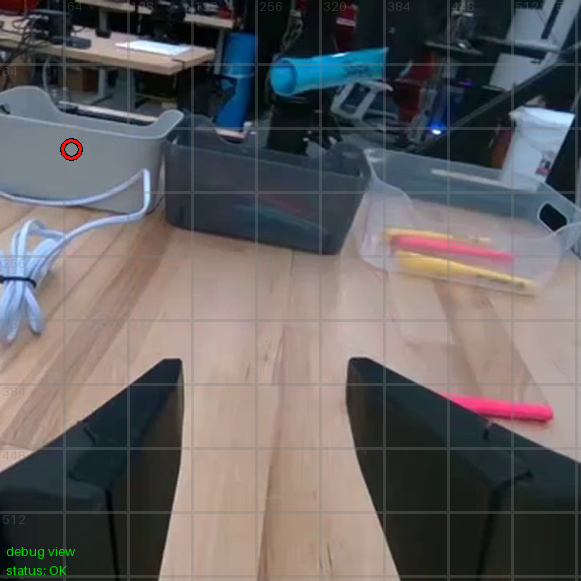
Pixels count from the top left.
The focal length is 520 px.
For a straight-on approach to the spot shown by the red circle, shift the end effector 0.153 m left and 0.017 m up.
